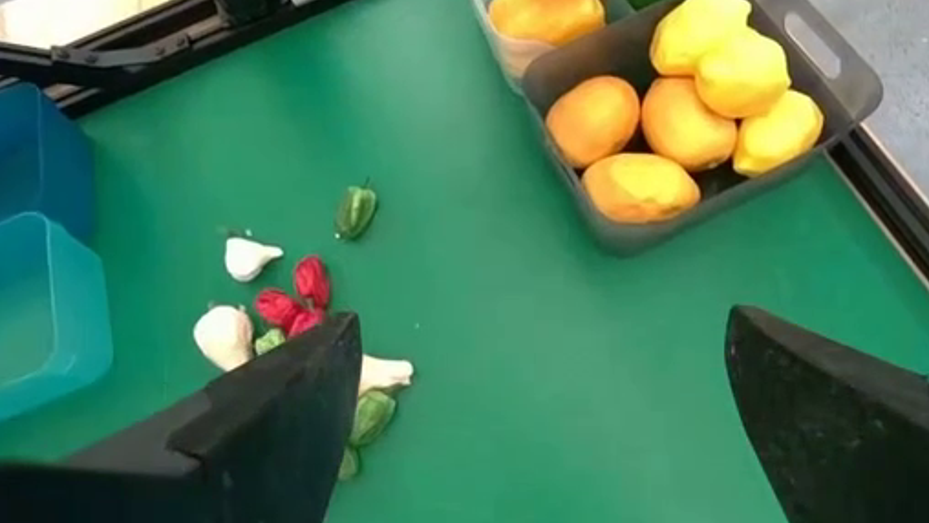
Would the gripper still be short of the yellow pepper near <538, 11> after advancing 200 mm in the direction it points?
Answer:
Yes
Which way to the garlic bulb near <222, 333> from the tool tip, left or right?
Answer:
left
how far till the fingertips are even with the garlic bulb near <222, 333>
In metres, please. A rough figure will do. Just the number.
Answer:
0.27
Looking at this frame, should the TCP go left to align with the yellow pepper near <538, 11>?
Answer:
No
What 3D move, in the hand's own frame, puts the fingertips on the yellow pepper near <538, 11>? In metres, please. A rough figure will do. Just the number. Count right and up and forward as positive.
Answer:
[0.04, 0.06, 0.37]
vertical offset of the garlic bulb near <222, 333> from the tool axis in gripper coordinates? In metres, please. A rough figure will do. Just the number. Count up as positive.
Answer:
-0.15
